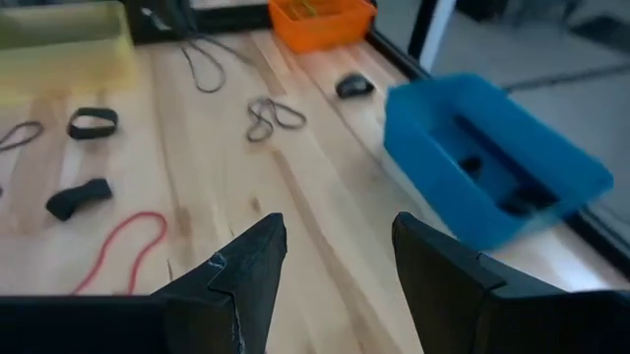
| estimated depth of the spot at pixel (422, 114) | 38.5 centimetres. |
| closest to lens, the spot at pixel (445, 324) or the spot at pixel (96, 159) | The spot at pixel (445, 324). |
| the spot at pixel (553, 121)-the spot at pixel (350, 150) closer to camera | The spot at pixel (350, 150). |
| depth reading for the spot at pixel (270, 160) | 34.8 centimetres. |
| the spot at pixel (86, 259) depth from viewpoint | 26.0 centimetres. |
